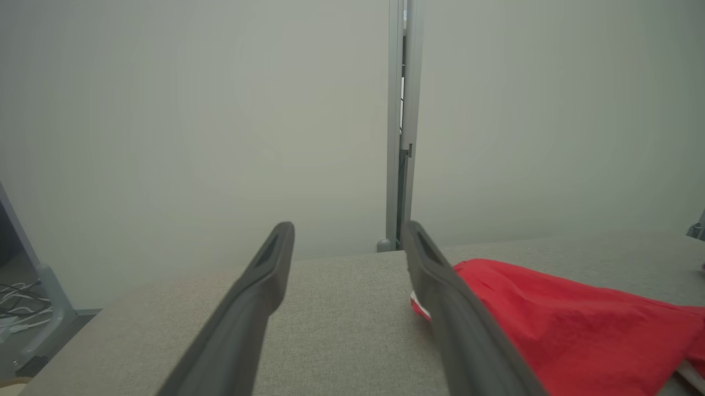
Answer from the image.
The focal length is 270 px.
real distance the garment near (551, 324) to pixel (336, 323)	208 mm
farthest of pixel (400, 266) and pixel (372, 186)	Pixel (372, 186)
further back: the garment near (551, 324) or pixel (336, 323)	Pixel (336, 323)
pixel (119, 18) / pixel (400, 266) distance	734 mm
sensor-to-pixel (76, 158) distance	616 mm
